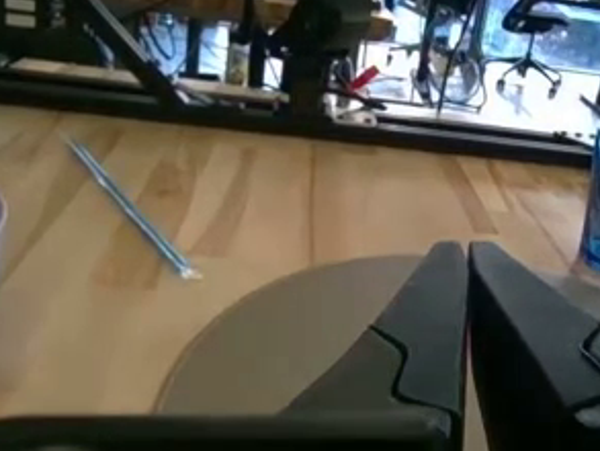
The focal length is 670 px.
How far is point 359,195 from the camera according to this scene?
0.62 metres

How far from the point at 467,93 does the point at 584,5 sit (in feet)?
2.60

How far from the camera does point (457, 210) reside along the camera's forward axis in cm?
61.3

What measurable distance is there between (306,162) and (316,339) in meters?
0.29

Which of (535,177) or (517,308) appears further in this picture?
(535,177)

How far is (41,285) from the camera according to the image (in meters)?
0.44

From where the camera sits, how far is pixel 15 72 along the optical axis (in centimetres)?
78.1

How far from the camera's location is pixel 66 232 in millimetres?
508

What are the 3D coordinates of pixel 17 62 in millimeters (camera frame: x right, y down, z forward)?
(-320, -190, 815)

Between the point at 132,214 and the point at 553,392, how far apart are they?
0.50 meters

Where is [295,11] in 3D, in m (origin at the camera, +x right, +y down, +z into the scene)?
(-0.003, -0.232, 0.713)

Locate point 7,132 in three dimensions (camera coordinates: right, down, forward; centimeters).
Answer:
(-26.8, -8.9, 66.9)

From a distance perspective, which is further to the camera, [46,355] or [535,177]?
[535,177]

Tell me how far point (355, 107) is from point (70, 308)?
1.518 ft

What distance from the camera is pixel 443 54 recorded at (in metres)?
3.56

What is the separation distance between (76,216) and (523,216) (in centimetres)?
38.3

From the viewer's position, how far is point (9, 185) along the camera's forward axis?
568mm

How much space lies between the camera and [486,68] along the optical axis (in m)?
3.77

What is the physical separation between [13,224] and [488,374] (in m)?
0.48

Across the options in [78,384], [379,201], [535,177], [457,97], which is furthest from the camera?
[457,97]

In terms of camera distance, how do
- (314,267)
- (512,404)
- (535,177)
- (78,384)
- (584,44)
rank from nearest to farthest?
(512,404) < (78,384) < (314,267) < (535,177) < (584,44)

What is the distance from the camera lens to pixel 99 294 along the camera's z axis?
0.44 m

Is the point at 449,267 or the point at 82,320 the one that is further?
the point at 82,320
